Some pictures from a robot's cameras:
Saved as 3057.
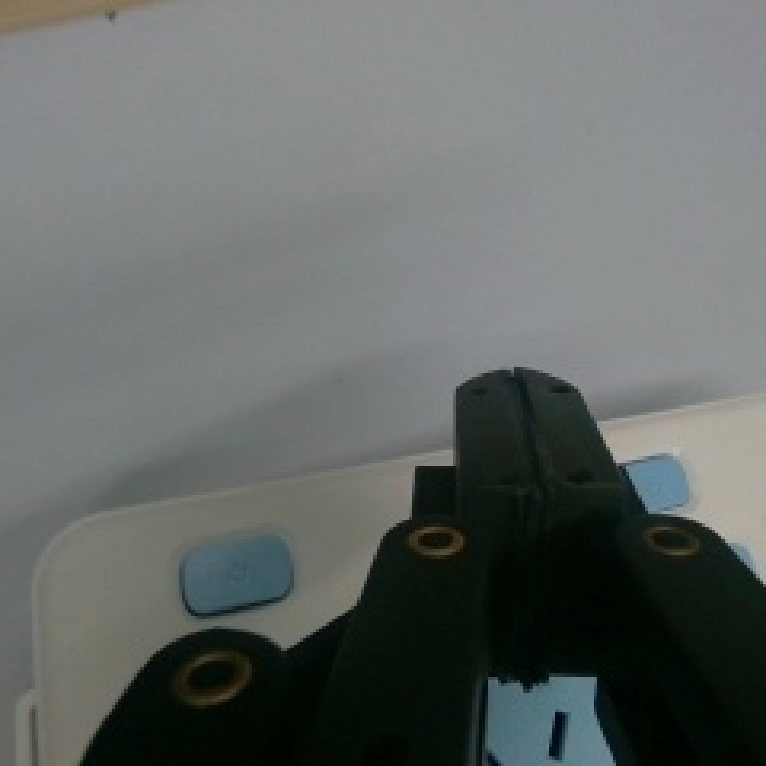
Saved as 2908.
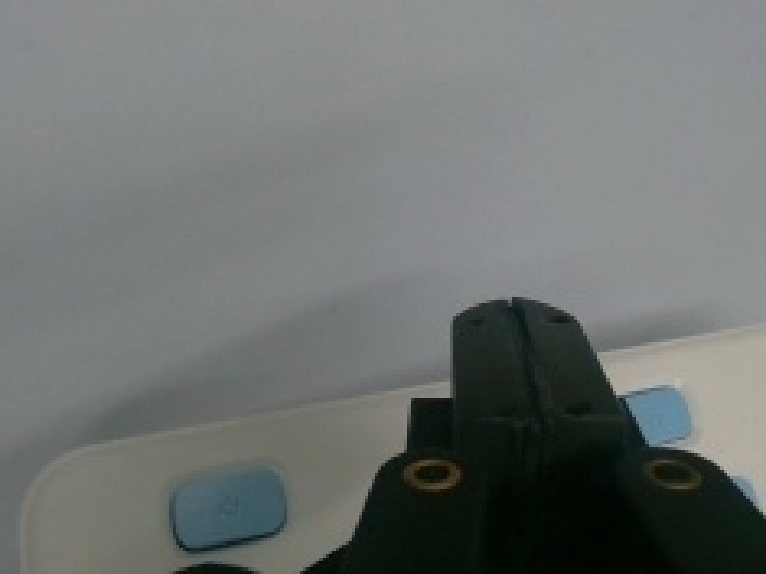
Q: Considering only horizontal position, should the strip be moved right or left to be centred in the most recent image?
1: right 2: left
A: 2
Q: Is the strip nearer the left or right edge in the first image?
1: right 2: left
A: 1
